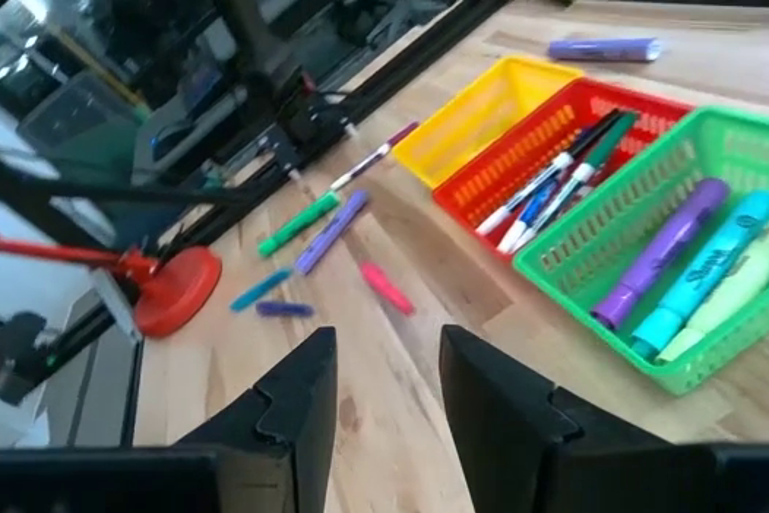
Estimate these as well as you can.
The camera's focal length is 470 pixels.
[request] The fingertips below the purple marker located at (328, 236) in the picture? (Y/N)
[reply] Y
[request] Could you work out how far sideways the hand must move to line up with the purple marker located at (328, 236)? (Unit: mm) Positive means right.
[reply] -33
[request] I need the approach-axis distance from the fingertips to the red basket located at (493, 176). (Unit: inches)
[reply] 11.8
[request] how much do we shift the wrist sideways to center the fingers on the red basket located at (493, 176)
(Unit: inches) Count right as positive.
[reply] 4.4
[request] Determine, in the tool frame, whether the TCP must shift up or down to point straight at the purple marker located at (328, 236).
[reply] down
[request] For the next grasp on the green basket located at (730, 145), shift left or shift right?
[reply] right
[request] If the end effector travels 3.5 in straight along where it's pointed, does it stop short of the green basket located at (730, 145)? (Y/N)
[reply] Y
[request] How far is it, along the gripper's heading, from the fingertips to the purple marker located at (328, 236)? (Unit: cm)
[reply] 41.5
